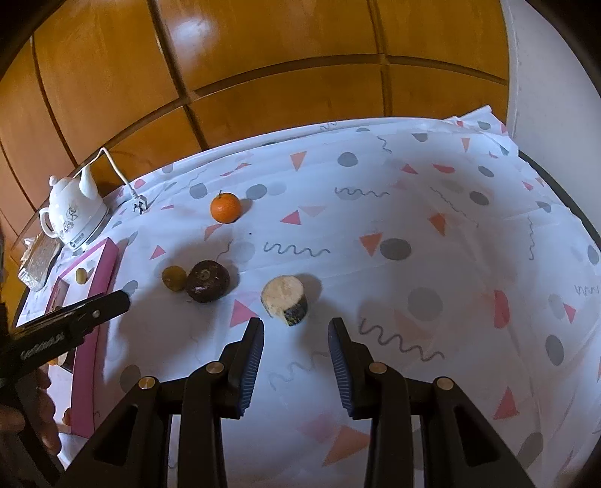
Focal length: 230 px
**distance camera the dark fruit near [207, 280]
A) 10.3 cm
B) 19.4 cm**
B) 19.4 cm

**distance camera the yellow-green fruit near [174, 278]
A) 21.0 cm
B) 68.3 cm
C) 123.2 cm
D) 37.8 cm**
A) 21.0 cm

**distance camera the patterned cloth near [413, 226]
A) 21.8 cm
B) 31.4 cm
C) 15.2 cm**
A) 21.8 cm

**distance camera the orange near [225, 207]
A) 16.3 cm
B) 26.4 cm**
B) 26.4 cm

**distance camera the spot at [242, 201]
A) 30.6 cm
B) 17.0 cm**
A) 30.6 cm

